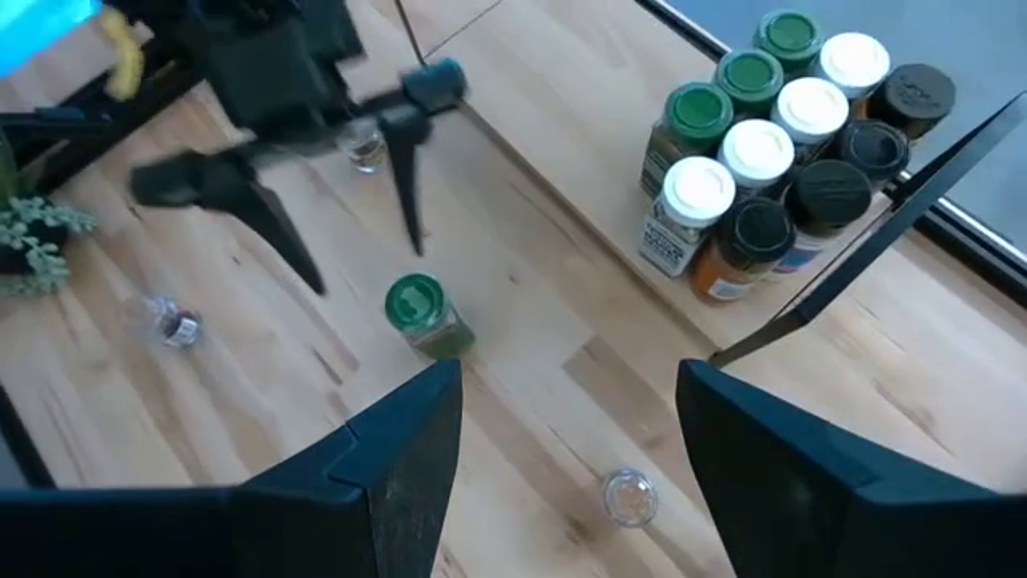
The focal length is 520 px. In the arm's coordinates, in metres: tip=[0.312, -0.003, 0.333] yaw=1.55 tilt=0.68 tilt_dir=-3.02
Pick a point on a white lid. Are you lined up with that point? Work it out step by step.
White lid: at (697, 195)
Where the gripper would land if it went straight down: (581, 439)
Offset right in the picture ~ 0.078 m
Offset up in the picture ~ 0.145 m
Picture right, in the arm's axes = (cos(yaw), sin(yaw)) = (cos(1.55), sin(1.55)) = (0.021, 1.000)
Picture up, in the arm's axes = (-sin(yaw), cos(yaw)) = (-1.000, 0.021)
Move = offset right * picture right + offset up * picture up = 0.078 * (0.021, 1.000) + 0.145 * (-1.000, 0.021) = (-0.143, 0.081) m
Target = tip + move = (0.312, -0.003) + (-0.143, 0.081) = (0.169, 0.078) m
Length of the move = sqrt((-0.143)**2 + 0.081**2) = 0.164 m
Lined up (within 0.02 m)? 0.164 >= 0.02, so no
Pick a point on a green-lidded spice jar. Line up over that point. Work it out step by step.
Green-lidded spice jar: at (694, 122)
Where the gripper would land if it went straight down: (581, 439)
Offset right in the picture ~ 0.081 m
Offset up in the picture ~ 0.199 m
Picture right, in the arm's axes = (cos(yaw), sin(yaw)) = (cos(1.55), sin(1.55)) = (0.021, 1.000)
Picture up, in the arm's axes = (-sin(yaw), cos(yaw)) = (-1.000, 0.021)
Move = offset right * picture right + offset up * picture up = 0.081 * (0.021, 1.000) + 0.199 * (-1.000, 0.021) = (-0.197, 0.085) m
Target = tip + move = (0.312, -0.003) + (-0.197, 0.085) = (0.115, 0.082) m
Length of the move = sqrt((-0.197)**2 + 0.085**2) = 0.215 m
Lined up before the move (within 0.02 m)? 0.215 >= 0.02, so no
